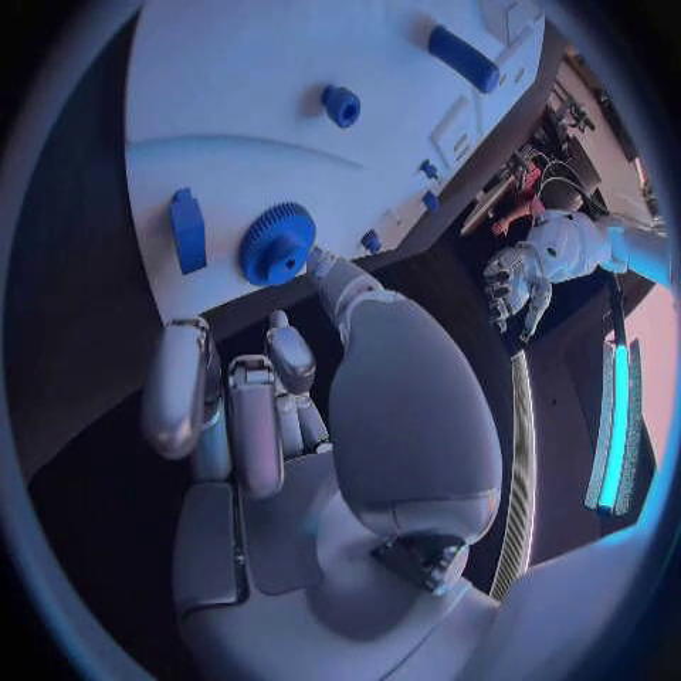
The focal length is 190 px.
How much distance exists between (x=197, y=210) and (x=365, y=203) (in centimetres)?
16.2

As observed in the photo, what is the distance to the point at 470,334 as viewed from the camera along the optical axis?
145.8 centimetres

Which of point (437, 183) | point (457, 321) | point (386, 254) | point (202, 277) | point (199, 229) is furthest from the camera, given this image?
point (457, 321)

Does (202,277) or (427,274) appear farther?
(427,274)

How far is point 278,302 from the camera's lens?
0.793ft

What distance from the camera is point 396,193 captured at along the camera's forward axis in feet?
0.648

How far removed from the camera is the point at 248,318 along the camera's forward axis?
21.5 cm

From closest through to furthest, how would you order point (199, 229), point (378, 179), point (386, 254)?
1. point (199, 229)
2. point (378, 179)
3. point (386, 254)

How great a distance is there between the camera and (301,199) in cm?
12.1

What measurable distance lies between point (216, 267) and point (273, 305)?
124 mm

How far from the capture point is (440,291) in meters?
1.436

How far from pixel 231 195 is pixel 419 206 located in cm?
29.5

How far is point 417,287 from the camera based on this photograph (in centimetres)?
124.0

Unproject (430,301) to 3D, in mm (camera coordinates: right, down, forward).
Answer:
(687, -221, 1265)

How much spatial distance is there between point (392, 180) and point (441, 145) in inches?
2.68

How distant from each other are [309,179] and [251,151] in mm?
49

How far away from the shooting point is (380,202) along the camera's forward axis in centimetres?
19.3

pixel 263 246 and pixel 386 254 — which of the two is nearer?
pixel 263 246

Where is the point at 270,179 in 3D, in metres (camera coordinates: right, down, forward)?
(-0.036, -0.073, 0.091)

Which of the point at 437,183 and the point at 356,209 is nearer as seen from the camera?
the point at 356,209

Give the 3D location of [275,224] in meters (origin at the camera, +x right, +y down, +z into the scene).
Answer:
(-0.038, -0.060, 0.113)

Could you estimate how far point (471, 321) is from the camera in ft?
5.233
